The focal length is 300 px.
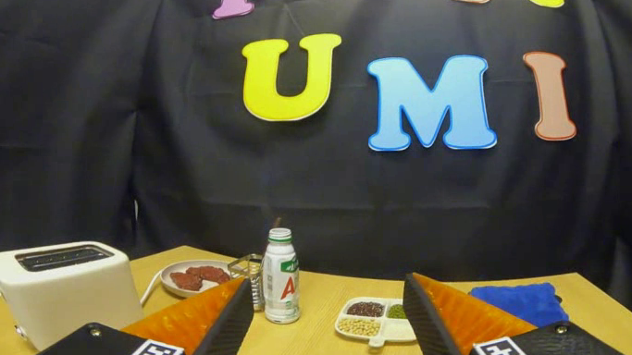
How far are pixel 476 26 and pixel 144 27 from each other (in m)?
1.113

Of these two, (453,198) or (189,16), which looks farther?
(189,16)

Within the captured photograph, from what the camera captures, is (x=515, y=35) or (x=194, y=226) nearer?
(x=515, y=35)

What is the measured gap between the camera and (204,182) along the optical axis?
84.8 centimetres

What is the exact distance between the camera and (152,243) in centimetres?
91.8

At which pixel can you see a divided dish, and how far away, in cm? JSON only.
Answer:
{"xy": [371, 319], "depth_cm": 44.3}

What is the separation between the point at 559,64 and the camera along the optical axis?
578 millimetres

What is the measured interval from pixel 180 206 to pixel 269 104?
0.462 meters

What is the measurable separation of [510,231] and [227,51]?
101.5 cm

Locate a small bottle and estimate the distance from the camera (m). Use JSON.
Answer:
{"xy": [281, 275], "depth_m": 0.439}

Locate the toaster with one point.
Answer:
(65, 288)

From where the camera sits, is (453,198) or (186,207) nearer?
(453,198)

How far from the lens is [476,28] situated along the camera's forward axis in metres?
0.641

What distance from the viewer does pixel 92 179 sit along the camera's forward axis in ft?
2.506

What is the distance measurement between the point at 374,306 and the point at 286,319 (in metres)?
0.161

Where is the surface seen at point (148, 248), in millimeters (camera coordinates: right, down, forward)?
(-604, 305, 925)

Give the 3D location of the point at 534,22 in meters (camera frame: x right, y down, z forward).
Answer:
(0.657, -0.520, 0.588)

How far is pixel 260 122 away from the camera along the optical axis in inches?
31.46

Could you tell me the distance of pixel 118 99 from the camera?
2.673 ft

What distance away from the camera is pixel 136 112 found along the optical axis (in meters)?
0.905
